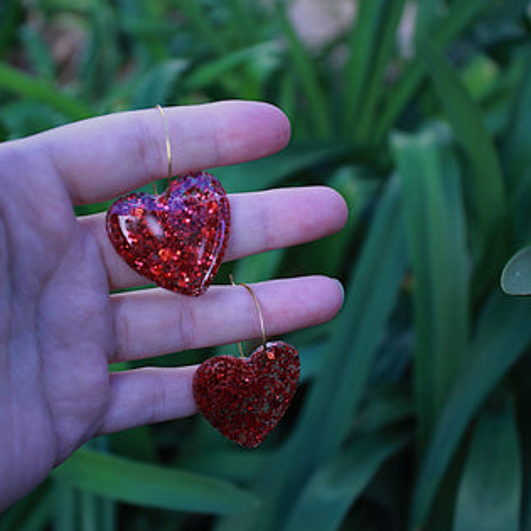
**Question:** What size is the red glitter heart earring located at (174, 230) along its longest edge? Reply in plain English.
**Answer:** Somewhere around 4.7 centimetres.

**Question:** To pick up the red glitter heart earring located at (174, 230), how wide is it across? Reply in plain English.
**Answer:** My estimate is 3.2 centimetres.

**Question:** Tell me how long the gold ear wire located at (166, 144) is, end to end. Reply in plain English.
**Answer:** Roughly 2.3 centimetres.

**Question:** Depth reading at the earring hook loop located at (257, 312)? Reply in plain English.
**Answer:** The depth is 27.6 centimetres.

